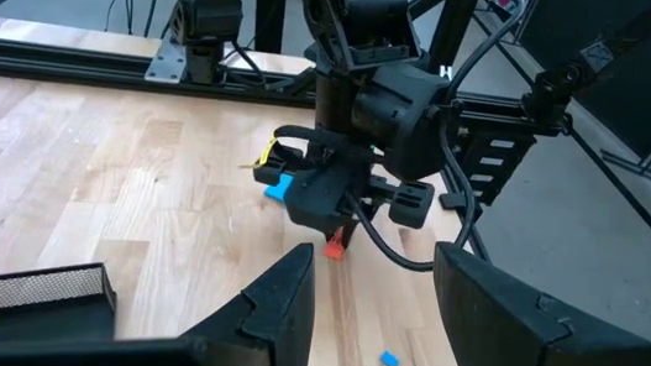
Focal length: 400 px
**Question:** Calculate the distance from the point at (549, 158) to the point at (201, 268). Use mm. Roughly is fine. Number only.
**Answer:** 2335

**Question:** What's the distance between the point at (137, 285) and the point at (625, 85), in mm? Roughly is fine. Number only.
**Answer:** 3032

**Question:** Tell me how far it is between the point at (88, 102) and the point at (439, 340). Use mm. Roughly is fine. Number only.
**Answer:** 551

